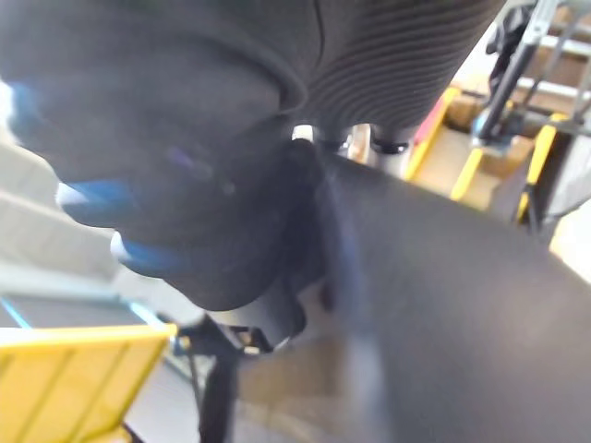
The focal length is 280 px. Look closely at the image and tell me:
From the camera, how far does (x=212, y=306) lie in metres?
0.081

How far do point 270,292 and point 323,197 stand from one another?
33 millimetres

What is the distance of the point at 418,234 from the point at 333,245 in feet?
0.075

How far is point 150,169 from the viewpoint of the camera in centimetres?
4.7

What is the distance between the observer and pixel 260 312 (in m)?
0.089

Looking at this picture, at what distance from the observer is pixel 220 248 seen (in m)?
0.066

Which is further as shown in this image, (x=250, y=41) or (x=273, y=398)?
(x=273, y=398)

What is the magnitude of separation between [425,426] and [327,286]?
0.040 meters

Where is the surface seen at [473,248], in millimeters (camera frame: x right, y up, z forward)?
(48, -4, 72)

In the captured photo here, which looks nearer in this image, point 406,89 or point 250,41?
point 250,41

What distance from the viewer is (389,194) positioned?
8.0 cm

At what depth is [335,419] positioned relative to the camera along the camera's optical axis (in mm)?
96

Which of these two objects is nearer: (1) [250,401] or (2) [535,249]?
(2) [535,249]

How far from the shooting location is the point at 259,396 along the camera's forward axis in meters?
0.111

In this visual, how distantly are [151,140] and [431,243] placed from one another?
2.71 inches

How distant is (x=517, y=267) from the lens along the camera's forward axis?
0.066 meters

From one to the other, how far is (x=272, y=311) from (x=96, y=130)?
6.7cm

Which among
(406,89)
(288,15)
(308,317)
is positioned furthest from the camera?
(308,317)

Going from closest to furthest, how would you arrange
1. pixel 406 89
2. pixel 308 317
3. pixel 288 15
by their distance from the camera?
1. pixel 288 15
2. pixel 406 89
3. pixel 308 317

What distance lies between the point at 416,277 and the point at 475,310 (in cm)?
1.4

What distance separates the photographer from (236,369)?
123 millimetres

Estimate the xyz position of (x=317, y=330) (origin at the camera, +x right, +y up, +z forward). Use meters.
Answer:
(0.009, -0.031, 0.087)

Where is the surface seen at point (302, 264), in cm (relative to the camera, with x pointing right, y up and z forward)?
(0.4, -1.0, 8.3)
